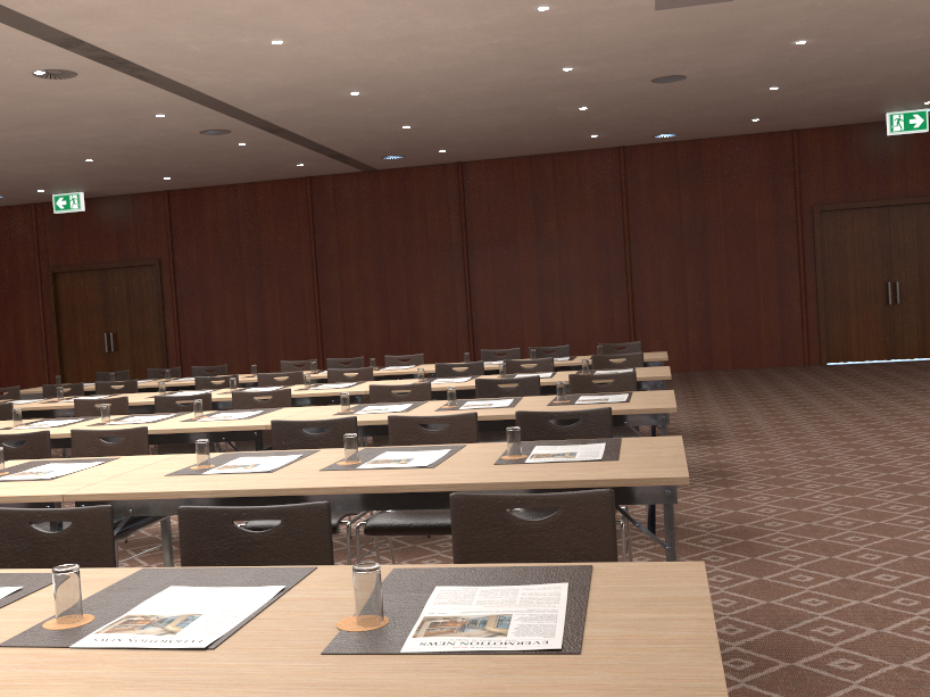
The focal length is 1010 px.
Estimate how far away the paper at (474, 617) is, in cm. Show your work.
Opposite edges: (414, 623), (565, 618)
Physical size ≈ 29.1 cm
Size in the image = √((565 - 414)² + (623 - 618)²) = 151 px
Depth = focal length · physical size / size in the image = 1010 · 29.1 / 151 = 194.6 cm
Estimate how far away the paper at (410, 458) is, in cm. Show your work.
Opposite edges: (358, 466), (451, 449)
Physical size ≈ 37.8 cm
Size in the image = √((451 - 358)² + (466 - 449)²) = 95 px
Depth = focal length · physical size / size in the image = 1010 · 37.8 / 95 = 401.9 cm
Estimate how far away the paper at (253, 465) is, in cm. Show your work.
Opposite edges: (203, 473), (305, 455)
Physical size ≈ 43.0 cm
Size in the image = √((305 - 203)² + (473 - 455)²) = 104 px
Depth = focal length · physical size / size in the image = 1010 · 43.0 / 104 = 417.6 cm
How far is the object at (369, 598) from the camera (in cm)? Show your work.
Opposite edges: (367, 562), (371, 628)
Physical size ≈ 12.7 cm
Size in the image = √((371 - 367)² + (628 - 562)²) = 66 px
Depth = focal length · physical size / size in the image = 1010 · 12.7 / 66 = 194.3 cm
